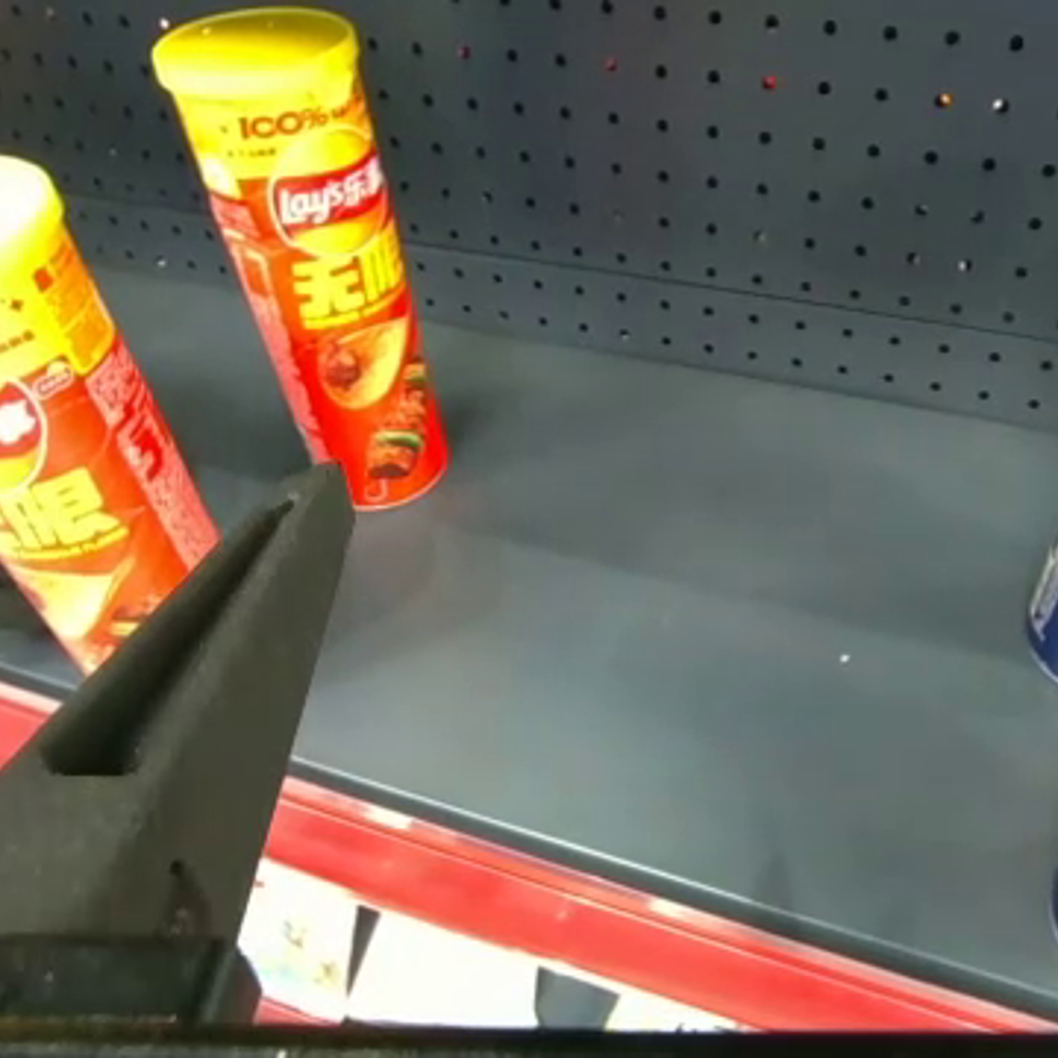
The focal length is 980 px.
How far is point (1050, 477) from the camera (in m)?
0.484
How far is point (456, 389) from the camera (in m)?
0.548
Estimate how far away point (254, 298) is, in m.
0.401
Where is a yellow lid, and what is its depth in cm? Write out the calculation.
Location: (265, 48)
Opposite edges: (154, 52), (357, 52)
Size in the image = 357 - 154 = 203 px
Real size ~ 7.1 cm
Distance = focal length * real size / size in the image = 980 * 7.1 / 203 = 34.3 cm
